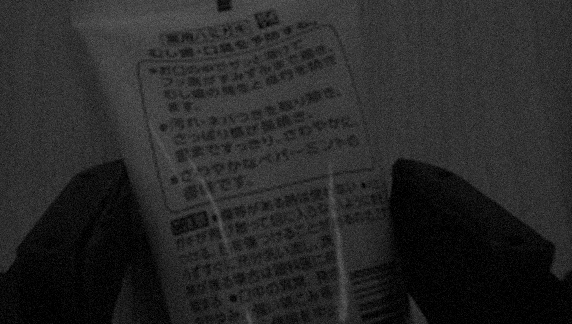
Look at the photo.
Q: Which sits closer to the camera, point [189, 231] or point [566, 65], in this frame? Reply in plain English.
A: That's point [189, 231].
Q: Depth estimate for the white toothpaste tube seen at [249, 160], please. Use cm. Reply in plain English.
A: 8.8 centimeters, roughly.
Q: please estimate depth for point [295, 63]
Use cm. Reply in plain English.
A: About 9.5 centimeters.
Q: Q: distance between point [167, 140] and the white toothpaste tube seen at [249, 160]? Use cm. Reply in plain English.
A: Roughly 1.6 centimeters.
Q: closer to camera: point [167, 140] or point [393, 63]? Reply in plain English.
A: Point [167, 140] is closest.
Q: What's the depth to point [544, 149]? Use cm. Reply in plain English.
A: 12.3 centimeters or so.
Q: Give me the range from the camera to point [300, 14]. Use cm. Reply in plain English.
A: 9.8 centimeters from the camera.
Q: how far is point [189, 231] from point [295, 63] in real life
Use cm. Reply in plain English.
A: It comes to 3.8 centimeters.
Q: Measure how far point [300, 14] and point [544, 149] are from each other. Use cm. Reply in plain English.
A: Around 6.8 centimeters, point to point.
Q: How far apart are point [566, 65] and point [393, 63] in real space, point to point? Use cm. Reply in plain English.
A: They're about 4.3 centimeters apart.
